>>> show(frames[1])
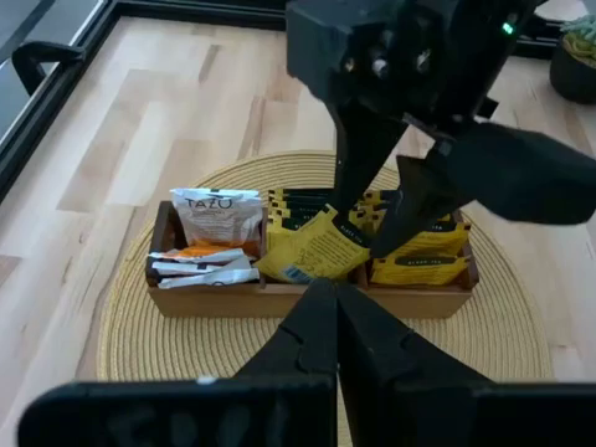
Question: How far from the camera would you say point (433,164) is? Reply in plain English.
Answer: The camera's distance to point (433,164) comes out to 19.4 cm.

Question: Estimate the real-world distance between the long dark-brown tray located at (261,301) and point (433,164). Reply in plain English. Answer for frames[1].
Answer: The long dark-brown tray located at (261,301) and point (433,164) sit about 16.8 cm from each other.

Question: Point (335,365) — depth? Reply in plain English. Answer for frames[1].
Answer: Point (335,365) appears at a camera distance of 6.5 cm.

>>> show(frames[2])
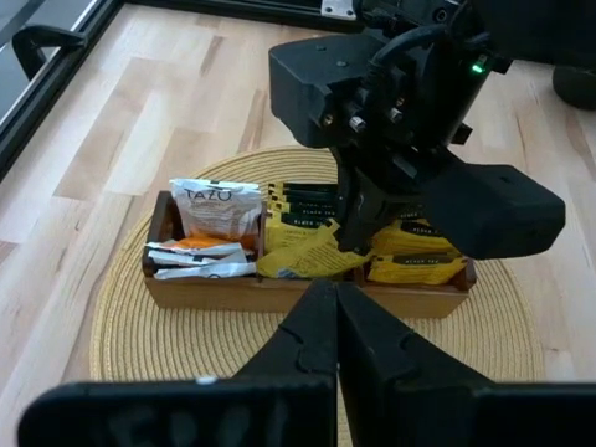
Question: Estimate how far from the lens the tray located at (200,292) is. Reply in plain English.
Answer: Along the camera's viewing axis, the tray located at (200,292) is 30.4 cm out.

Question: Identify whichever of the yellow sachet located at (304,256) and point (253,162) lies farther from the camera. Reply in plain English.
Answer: Of the yellow sachet located at (304,256) and point (253,162), the camera is farther from point (253,162).

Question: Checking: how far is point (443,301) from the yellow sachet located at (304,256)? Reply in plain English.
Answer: A straight line from point (443,301) to the yellow sachet located at (304,256) would be 11.5 cm long.

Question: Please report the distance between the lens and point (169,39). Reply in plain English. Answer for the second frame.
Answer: Looking through the camera, point (169,39) is about 53.1 cm away.

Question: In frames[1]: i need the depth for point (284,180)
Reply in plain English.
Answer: Point (284,180) is at a depth of 41.6 cm.

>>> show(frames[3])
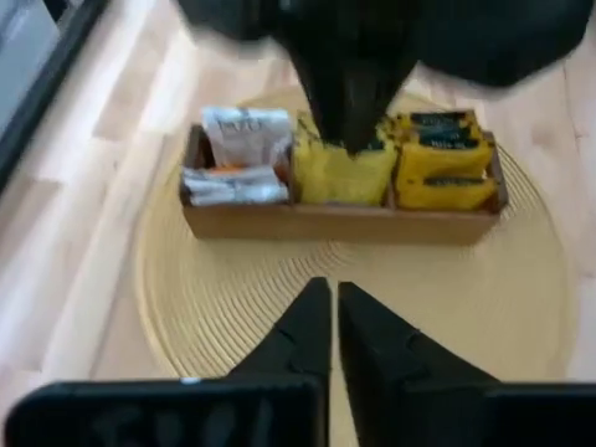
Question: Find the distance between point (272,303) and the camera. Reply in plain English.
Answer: The distance between the lens and point (272,303) is 31.9 cm.

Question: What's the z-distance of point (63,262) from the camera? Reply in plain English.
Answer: The estimated depth of point (63,262) from the camera is 33.6 cm.

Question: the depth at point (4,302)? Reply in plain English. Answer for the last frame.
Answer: Point (4,302) has a depth from the camera of 32.0 cm.

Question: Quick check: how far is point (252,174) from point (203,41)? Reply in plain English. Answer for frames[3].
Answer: The distance of point (252,174) from point (203,41) is about 26.5 cm.

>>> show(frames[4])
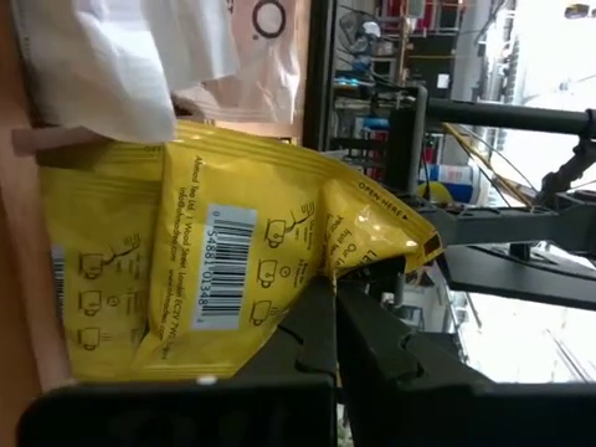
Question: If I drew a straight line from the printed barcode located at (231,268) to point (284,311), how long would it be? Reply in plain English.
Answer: The distance from the printed barcode located at (231,268) to point (284,311) is 1.8 cm.

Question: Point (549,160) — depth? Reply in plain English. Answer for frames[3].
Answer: The camera's distance to point (549,160) comes out to 38.6 cm.

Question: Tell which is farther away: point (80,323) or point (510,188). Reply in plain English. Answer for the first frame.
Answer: Between point (80,323) and point (510,188), the greater distance from the camera belongs to point (80,323).

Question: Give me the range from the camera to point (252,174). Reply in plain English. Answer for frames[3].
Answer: The distance from the camera to point (252,174) is 27.8 cm.

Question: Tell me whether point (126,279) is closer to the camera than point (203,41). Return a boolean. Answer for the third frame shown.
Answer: true

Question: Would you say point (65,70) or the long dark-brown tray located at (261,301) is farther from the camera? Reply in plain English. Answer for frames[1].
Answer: Looking at point (65,70) and the long dark-brown tray located at (261,301), the one further back is point (65,70).

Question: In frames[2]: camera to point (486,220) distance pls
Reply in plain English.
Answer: Point (486,220) appears at a camera distance of 15.8 cm.

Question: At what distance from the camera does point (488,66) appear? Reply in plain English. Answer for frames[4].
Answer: The camera is separated from point (488,66) by 425.9 cm.

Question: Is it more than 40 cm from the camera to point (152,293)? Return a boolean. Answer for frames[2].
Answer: false

